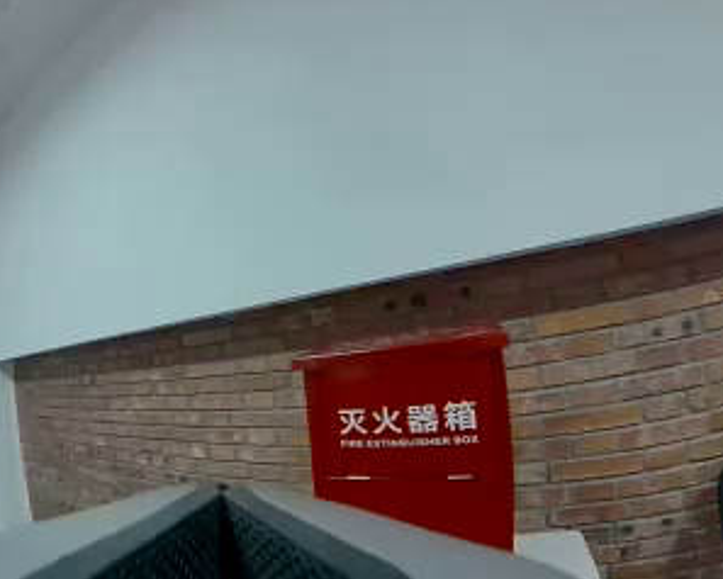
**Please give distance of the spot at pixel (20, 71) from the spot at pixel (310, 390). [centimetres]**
244.8 cm

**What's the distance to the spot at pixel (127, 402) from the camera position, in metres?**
1.239 m

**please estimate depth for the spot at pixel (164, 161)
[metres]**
1.100 m

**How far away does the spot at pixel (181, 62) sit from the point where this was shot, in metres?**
1.119 m

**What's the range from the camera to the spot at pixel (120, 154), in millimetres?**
1168 mm

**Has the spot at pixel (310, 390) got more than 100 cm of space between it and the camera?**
no

